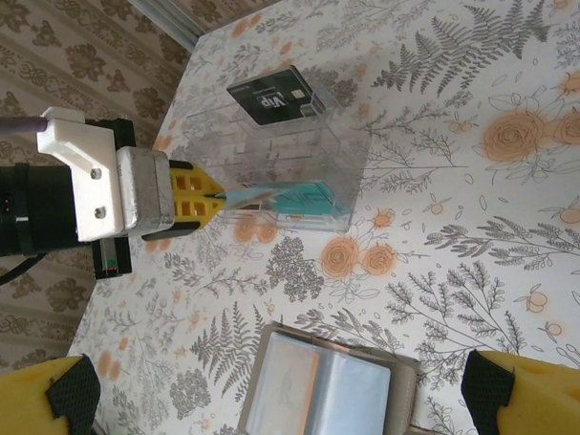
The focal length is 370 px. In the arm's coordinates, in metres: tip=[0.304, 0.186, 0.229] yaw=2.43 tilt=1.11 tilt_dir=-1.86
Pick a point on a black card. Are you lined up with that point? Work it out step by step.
Black card: pixel (272, 97)
Where the gripper would land if lowered vertically: (494, 407)
Offset right in the picture ≈ -0.093 m
Offset up in the picture ≈ 0.263 m
Picture right, in the arm's axes = (cos(yaw), sin(yaw)) = (cos(2.43), sin(2.43)) = (-0.757, 0.653)
Picture up, in the arm's axes = (-sin(yaw), cos(yaw)) = (-0.653, -0.757)
Move = offset right × picture right + offset up × picture up = -0.093 × (-0.757, 0.653) + 0.263 × (-0.653, -0.757) = (-0.101, -0.260) m
Target = tip + move = (0.304, 0.186) + (-0.101, -0.260) = (0.203, -0.074) m
Length of the move = √((-0.101)² + (-0.260)²) = 0.279 m
Lined up (within 0.02 m)? 0.279 ≥ 0.02, so no
